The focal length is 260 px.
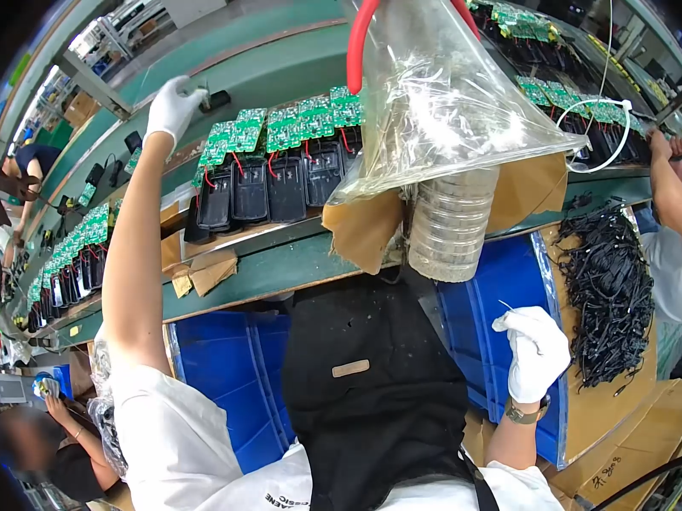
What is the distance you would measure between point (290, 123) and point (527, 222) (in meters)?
0.371

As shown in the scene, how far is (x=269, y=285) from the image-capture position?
354mm

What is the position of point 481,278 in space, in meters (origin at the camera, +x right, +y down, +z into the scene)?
(0.365, 0.056, 0.610)

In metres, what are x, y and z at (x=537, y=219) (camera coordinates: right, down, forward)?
(0.317, -0.065, 0.335)

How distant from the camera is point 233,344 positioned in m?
0.606

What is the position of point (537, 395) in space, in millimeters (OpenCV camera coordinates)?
(224, 159, 202)

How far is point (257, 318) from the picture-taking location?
77.4cm

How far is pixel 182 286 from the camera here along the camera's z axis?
36.3cm

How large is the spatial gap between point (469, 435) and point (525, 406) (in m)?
0.696

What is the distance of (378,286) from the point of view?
512mm

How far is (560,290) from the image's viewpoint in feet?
1.031

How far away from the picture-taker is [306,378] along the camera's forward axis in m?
0.400

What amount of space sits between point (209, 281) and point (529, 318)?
1.366ft

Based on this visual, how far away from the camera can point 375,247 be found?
0.317 metres

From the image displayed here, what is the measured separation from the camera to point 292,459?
0.252 m
